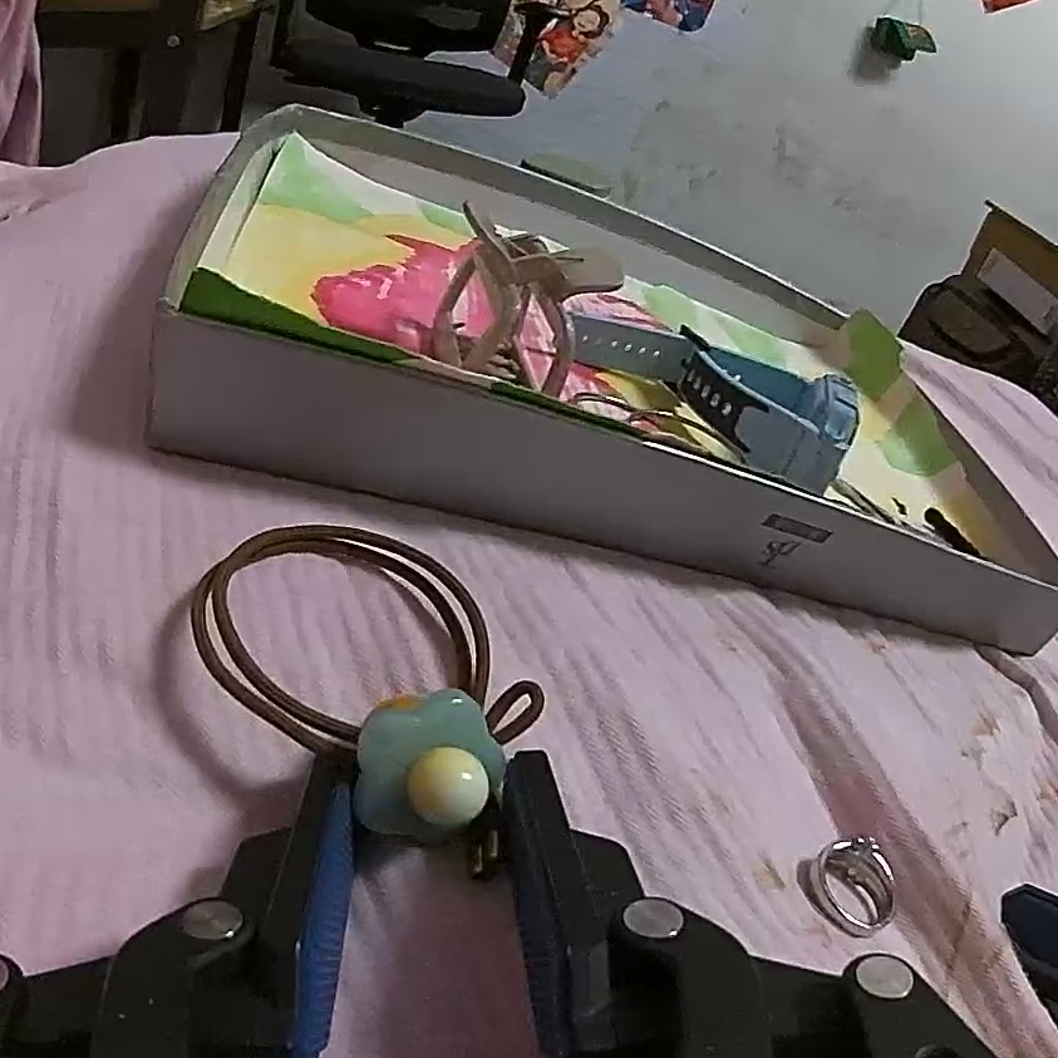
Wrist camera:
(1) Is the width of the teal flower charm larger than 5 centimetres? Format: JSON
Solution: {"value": false}
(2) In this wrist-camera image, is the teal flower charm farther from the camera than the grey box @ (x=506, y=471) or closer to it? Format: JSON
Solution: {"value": "closer"}
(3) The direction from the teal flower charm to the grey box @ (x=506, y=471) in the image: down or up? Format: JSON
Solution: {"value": "up"}
